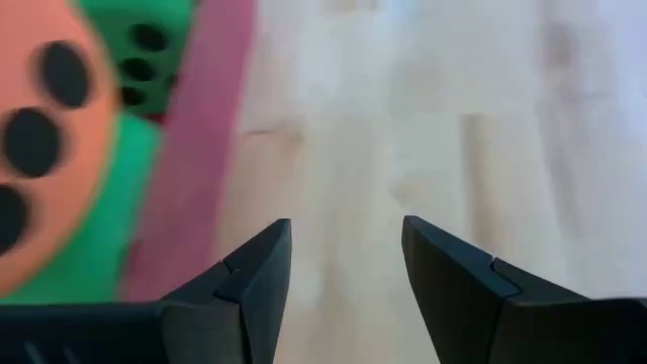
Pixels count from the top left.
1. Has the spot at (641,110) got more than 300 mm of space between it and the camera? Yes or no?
no
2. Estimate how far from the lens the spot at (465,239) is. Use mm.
It's roughly 160 mm from the lens.
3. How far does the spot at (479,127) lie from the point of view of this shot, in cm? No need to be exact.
Approximately 18 cm.
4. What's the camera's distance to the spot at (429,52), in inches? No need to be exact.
Close to 8 in.
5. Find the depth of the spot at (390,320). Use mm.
Around 151 mm.
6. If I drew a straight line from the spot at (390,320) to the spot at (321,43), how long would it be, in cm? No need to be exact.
Estimated: 17 cm.
